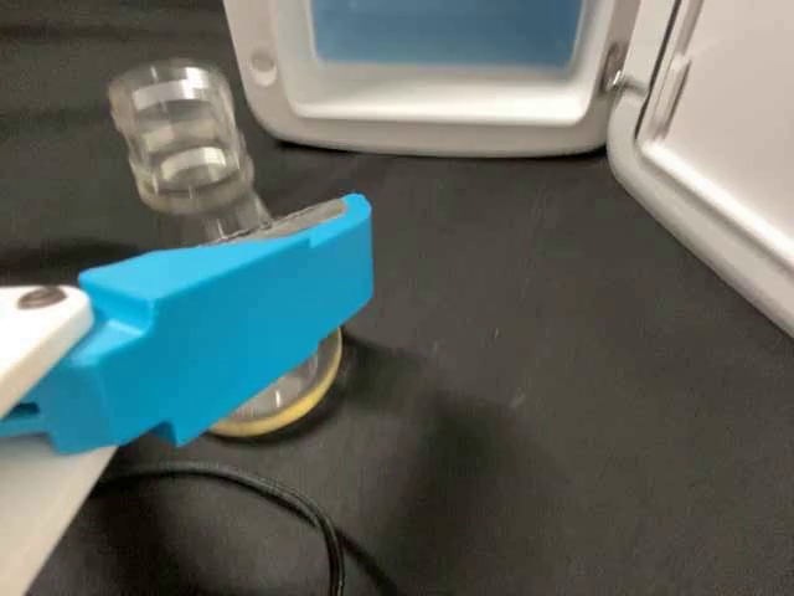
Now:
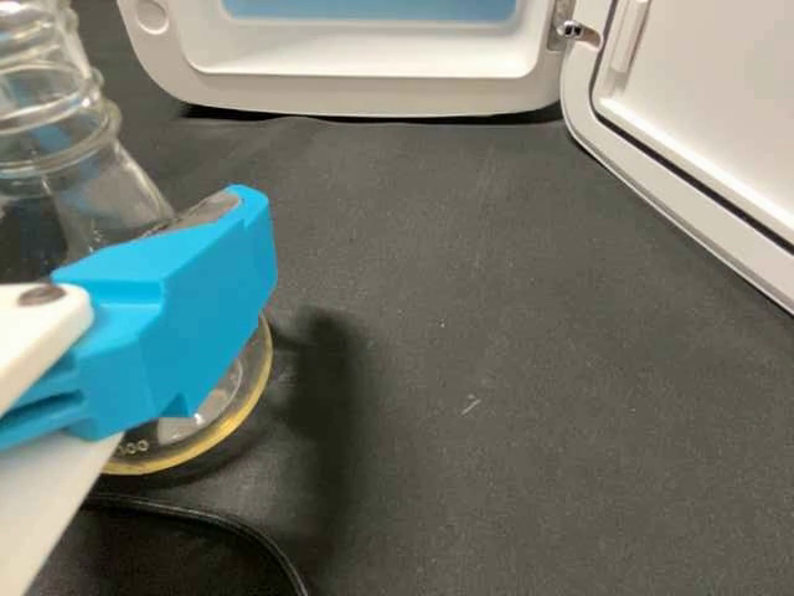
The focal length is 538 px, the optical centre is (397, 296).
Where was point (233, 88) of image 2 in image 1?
[325, 130]
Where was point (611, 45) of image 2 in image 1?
[654, 99]
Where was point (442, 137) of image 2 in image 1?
[500, 173]
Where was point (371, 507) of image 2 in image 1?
[437, 469]
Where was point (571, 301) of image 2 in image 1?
[607, 319]
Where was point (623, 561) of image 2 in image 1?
[636, 524]
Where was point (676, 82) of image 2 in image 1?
[709, 134]
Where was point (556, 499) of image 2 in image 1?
[584, 475]
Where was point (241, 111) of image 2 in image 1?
[329, 147]
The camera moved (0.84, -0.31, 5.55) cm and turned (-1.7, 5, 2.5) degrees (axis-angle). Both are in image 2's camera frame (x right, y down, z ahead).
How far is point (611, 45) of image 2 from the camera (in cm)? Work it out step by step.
In image 1: (654, 99)
Lens distortion: small
Corrected for the turn = (654, 99) rotated by (1.7, -5, -2.5) degrees = (592, 78)
Disparity in y = 78 - 45 = 33 px
Pixels from centre = 78 - 296 = -218 px
Depth = (focal length * move down - pixels from centre * move ahead) / disparity = (538 * (-0.31) - (-218) * 5.55) / 33 = (-166.78 - (-1209.9)) / 33 = 1043.12 / 33 = 31.6 cm
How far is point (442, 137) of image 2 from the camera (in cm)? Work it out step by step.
In image 1: (500, 173)
Lens distortion: small
Corrected for the turn = (500, 173) rotated by (1.7, -5, -2.5) degrees = (447, 154)
Disparity in y = 154 - 137 = 17 px
Pixels from centre = 154 - 296 = -142 px
Depth = (focal length * move down - pixels from centre * move ahead) / disparity = (538 * (-0.31) - (-142) * 5.55) / 17 = (-166.78 - (-788.1)) / 17 = 621.32 / 17 = 36.5 cm
